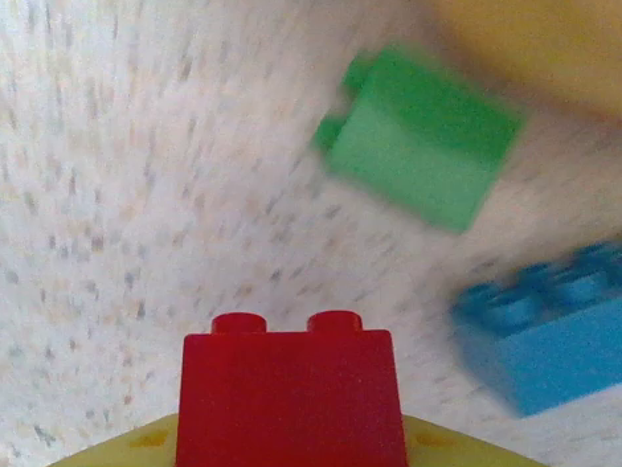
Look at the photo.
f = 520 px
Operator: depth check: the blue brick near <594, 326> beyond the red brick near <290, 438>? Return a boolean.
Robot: true
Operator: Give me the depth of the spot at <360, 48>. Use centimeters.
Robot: The spot at <360, 48> sits about 13.5 centimeters away.
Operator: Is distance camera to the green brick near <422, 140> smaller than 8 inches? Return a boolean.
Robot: true
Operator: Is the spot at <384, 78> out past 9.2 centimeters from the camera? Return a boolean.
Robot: true
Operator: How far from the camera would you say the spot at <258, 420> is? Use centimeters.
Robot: That's 7.0 centimeters.
